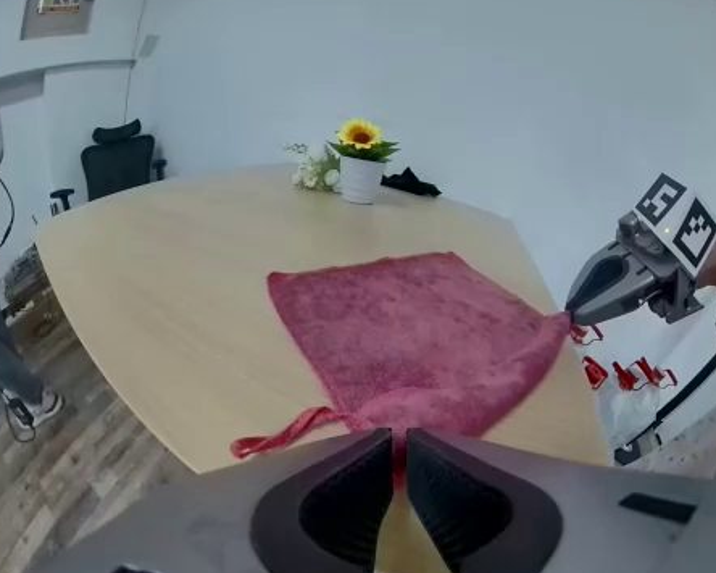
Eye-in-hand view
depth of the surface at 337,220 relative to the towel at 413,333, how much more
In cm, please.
23.3
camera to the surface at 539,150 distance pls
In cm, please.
66.2
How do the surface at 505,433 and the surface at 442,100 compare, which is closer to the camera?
surface at 505,433
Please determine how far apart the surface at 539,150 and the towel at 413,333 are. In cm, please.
90.5
